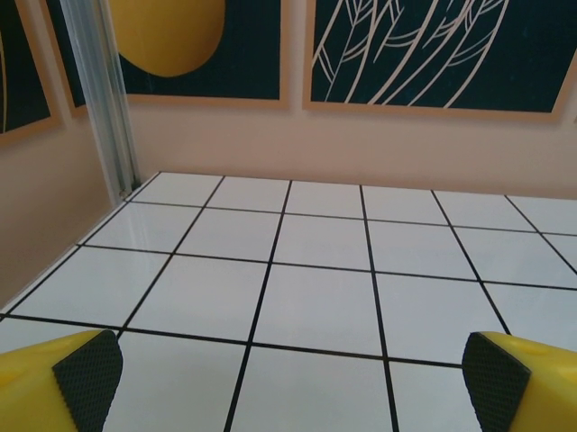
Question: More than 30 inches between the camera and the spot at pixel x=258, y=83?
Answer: No

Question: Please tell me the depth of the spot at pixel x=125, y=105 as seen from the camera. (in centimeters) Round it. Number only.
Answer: 49

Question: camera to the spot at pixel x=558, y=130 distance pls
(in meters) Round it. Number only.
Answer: 0.46

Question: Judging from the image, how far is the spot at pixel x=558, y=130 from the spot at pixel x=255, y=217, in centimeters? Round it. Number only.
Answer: 41

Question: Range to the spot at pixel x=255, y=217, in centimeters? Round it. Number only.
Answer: 43

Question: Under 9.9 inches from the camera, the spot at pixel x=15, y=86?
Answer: No

